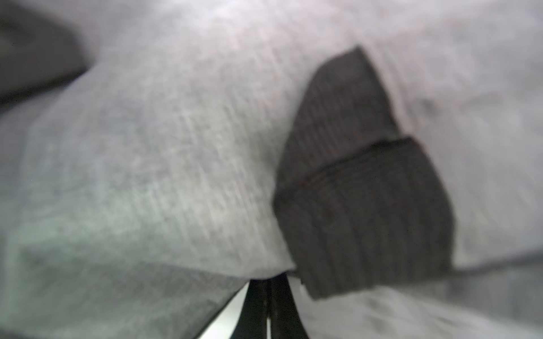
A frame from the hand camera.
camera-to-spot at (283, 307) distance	66 mm.
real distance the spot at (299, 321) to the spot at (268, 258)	23 mm.
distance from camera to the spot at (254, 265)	80 mm.
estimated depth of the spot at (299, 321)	62 mm.
